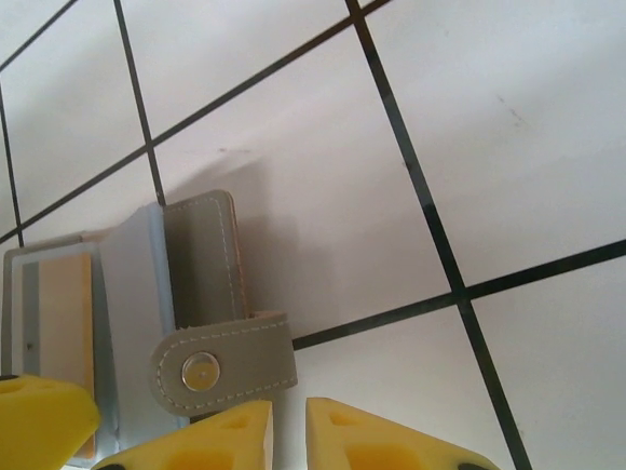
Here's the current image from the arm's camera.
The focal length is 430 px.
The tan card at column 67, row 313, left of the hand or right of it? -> It's left for the tan card at column 67, row 313.
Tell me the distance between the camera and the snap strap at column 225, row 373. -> Its depth is about 10.8 cm.
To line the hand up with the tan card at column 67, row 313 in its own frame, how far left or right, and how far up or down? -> The gripper should go 9.5 cm to the left and 2.9 cm down.
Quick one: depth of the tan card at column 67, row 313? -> It's about 18.4 cm away.
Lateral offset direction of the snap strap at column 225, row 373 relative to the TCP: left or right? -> left
